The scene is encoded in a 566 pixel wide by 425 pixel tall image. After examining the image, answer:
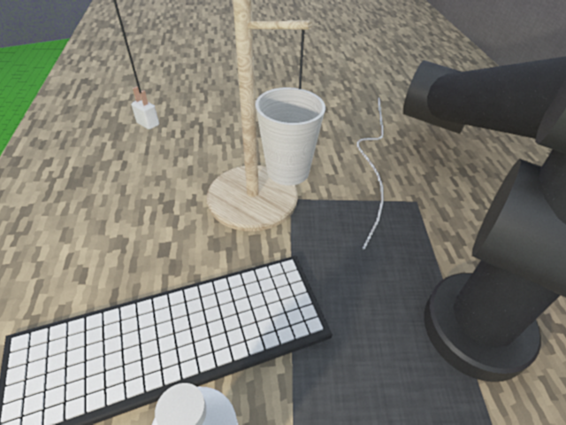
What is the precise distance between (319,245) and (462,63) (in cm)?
81.3

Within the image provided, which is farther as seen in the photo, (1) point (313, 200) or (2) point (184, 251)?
(1) point (313, 200)

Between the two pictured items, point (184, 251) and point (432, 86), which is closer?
point (184, 251)

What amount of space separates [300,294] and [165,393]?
267 millimetres

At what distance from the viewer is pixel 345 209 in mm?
631

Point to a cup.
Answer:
(289, 138)

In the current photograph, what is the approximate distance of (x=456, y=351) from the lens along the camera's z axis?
1.401 ft

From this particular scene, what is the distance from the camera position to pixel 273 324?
47.1 centimetres

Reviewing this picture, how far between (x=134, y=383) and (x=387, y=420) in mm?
279

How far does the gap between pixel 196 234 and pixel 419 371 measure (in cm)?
36.7

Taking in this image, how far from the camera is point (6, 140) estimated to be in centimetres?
177.4

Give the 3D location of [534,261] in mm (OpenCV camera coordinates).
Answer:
(219, 43, 310)

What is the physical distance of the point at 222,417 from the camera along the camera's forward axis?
279 mm

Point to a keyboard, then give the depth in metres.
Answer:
(156, 345), 0.450 metres

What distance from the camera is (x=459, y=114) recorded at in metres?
0.53

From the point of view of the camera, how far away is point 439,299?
0.47m

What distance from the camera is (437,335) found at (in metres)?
0.45

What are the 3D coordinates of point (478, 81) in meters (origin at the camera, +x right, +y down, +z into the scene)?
(0.250, -0.167, 0.463)

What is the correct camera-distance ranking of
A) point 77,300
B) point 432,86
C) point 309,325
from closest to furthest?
point 309,325 < point 77,300 < point 432,86
